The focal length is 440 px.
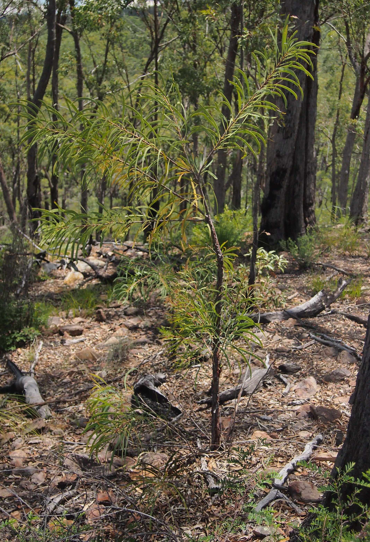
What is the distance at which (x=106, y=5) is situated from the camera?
10055 millimetres

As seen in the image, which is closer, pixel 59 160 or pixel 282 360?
pixel 59 160

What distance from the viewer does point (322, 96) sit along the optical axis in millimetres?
29016

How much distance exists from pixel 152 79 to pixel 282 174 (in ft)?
34.2

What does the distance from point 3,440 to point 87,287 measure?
10.9ft

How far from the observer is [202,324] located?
2357 millimetres

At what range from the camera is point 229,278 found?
2840mm

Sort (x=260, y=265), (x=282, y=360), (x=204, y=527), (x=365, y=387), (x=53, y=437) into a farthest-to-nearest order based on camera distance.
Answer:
(x=260, y=265) > (x=282, y=360) > (x=53, y=437) > (x=204, y=527) > (x=365, y=387)

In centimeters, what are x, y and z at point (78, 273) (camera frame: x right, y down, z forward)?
(-172, 5, 716)

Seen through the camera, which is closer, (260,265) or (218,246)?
(218,246)

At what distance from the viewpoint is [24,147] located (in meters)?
2.10

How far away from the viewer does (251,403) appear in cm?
338

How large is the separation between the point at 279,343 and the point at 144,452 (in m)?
2.10

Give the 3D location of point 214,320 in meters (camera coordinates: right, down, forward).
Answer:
(0.16, 0.28, 2.49)

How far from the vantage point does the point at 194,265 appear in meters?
2.85

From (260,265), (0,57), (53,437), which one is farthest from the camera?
(0,57)

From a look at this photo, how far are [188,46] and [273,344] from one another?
14.7 m

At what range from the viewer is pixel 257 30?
5.80 m

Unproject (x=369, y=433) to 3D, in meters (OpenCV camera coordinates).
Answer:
(0.70, 0.62, 1.68)

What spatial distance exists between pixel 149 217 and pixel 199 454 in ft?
4.56

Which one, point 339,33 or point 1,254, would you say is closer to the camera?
point 1,254

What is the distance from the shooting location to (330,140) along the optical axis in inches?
981

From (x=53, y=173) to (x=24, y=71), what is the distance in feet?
78.8
